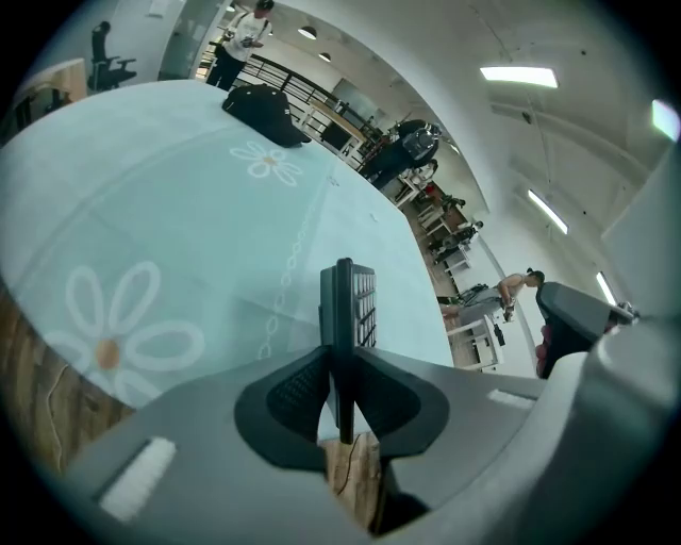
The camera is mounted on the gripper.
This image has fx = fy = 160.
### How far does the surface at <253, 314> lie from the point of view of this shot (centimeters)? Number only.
14.0

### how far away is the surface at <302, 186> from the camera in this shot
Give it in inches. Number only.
12.1

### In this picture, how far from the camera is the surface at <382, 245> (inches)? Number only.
16.2

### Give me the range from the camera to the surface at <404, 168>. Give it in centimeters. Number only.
205.4

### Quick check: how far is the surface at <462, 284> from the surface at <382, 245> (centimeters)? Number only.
521.1

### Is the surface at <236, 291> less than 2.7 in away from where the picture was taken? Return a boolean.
false

